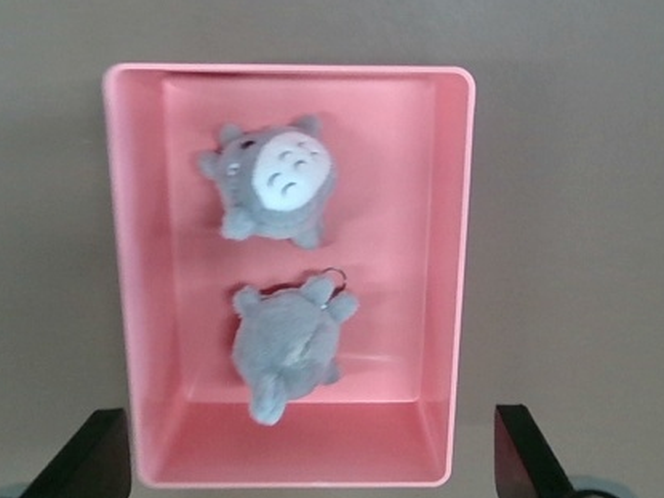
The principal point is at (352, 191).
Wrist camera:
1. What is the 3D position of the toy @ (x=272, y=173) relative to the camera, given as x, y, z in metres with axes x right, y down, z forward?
-0.057, -0.013, 0.443
